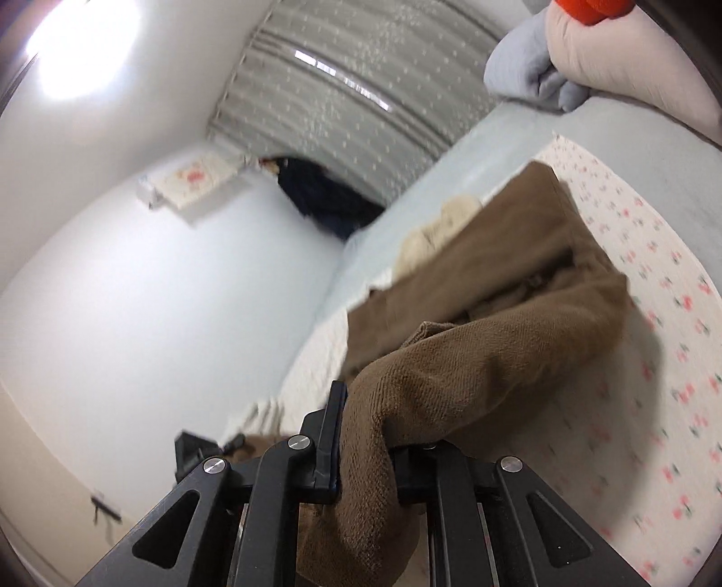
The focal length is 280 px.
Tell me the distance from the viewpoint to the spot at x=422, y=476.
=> 0.07 m
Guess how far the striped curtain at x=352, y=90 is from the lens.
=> 1.71 m
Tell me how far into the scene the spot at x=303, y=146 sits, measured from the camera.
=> 2.20 m
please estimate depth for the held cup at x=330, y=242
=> held cup not visible
